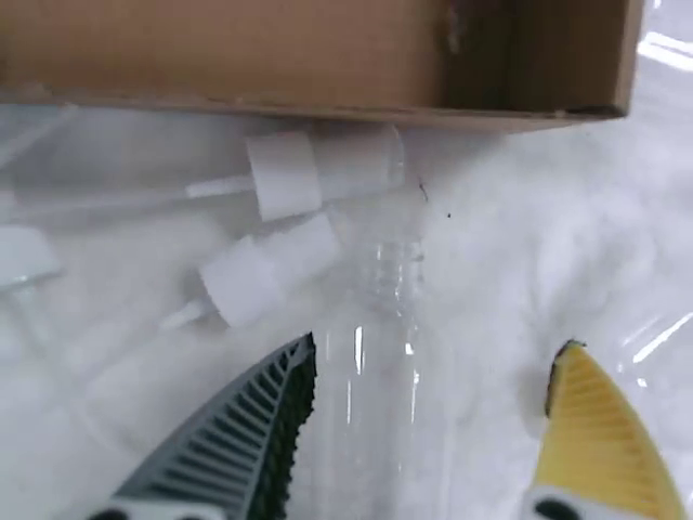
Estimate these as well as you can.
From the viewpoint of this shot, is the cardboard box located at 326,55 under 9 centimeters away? no
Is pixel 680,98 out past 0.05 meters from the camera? yes
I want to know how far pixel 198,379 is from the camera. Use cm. ~14.5 centimeters
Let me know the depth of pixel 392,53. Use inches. ~4.8 inches
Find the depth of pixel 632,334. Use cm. ~15.0 centimeters
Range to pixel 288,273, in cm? ~13.5 centimeters
